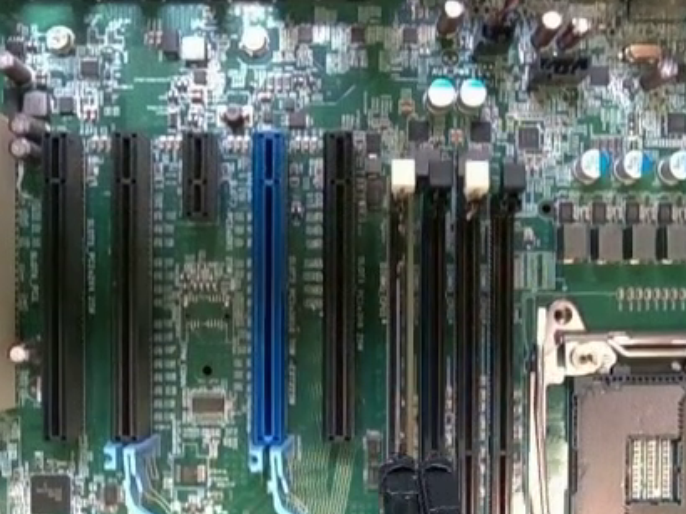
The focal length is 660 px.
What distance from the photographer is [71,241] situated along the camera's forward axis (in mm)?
196

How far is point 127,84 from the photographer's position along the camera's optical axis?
8.02 inches

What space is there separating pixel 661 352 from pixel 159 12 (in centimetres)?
18.3

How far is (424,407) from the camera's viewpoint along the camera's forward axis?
0.194 meters

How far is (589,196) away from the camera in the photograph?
200 mm

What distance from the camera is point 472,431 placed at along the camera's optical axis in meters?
0.192

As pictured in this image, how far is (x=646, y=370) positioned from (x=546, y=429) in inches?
1.41

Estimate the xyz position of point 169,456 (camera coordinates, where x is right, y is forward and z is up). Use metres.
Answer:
(-0.052, 0.197, -0.060)

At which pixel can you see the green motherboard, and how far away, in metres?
(215,109), 0.203 metres

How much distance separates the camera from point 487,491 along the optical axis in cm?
19.3

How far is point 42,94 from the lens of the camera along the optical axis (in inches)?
7.94

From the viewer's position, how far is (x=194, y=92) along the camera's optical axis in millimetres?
203

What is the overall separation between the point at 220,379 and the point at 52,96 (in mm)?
99

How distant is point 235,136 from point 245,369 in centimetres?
7.0

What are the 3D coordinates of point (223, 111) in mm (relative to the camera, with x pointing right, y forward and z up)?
(-36, 202, 43)
